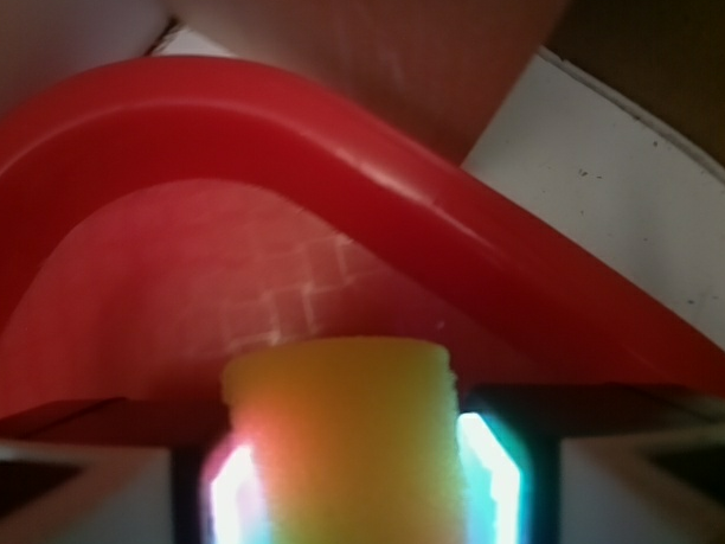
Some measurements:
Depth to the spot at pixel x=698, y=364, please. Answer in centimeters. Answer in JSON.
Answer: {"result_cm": 6.2}
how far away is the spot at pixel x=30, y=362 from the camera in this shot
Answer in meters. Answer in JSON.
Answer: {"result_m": 0.072}
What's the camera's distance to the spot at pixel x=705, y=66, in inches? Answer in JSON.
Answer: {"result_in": 2.8}
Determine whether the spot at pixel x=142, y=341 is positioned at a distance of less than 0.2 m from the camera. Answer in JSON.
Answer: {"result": true}
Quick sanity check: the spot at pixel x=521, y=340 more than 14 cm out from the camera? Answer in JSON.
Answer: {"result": false}
